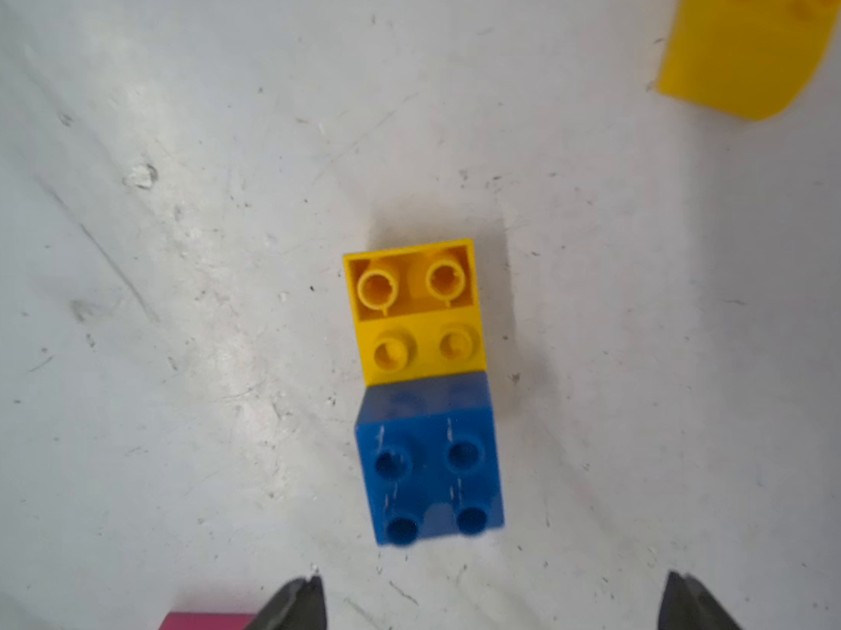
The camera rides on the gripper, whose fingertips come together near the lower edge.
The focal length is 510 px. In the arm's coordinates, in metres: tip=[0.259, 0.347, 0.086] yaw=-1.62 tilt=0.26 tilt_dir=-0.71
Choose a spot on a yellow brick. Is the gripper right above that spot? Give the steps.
Yellow brick: at (414, 287)
Spot straight below the gripper: (477, 522)
Offset right in the picture ≈ -0.012 m
Offset up in the picture ≈ 0.047 m
Picture right, in the arm's axes = (cos(yaw), sin(yaw)) = (cos(-1.62), sin(-1.62)) = (-0.049, -0.999)
Picture up, in the arm's axes = (-sin(yaw), cos(yaw)) = (0.999, -0.049)
Move = offset right * picture right + offset up * picture up = -0.012 * (-0.049, -0.999) + 0.047 * (0.999, -0.049) = (0.048, 0.010) m
New position = tip + move = (0.259, 0.347) + (0.048, 0.010) = (0.307, 0.357) m
Distance to move = sqrt(0.048^2 + 0.010^2) = 0.049 m
Lined up (within 0.02 m)? 0.049 >= 0.02, so no
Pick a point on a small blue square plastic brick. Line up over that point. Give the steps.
Small blue square plastic brick: at (423, 423)
Spot straight below the gripper: (477, 522)
Offset right in the picture ≈ -0.011 m
Offset up in the picture ≈ 0.023 m
Picture right, in the arm's axes = (cos(yaw), sin(yaw)) = (cos(-1.62), sin(-1.62)) = (-0.049, -0.999)
Picture up, in the arm's axes = (-sin(yaw), cos(yaw)) = (0.999, -0.049)
Move = offset right * picture right + offset up * picture up = -0.011 * (-0.049, -0.999) + 0.023 * (0.999, -0.049) = (0.024, 0.010) m
New position = tip + move = (0.259, 0.347) + (0.024, 0.010) = (0.283, 0.357) m
Distance to move = sqrt(0.024^2 + 0.010^2) = 0.026 m
Lined up before moving (within 0.02 m)? 0.026 >= 0.02, so no
